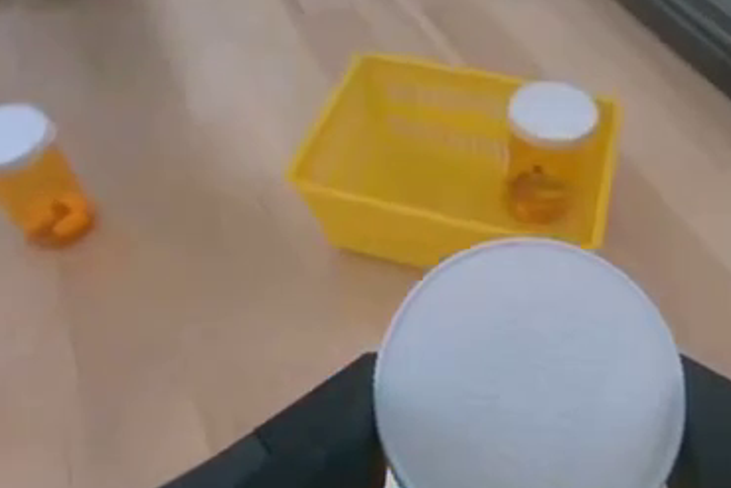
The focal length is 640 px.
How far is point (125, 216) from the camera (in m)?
0.364
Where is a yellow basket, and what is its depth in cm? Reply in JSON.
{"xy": [400, 166], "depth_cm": 39.3}
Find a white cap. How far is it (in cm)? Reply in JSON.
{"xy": [530, 364], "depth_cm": 8.9}
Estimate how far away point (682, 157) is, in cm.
40.6
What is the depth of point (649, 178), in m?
0.393
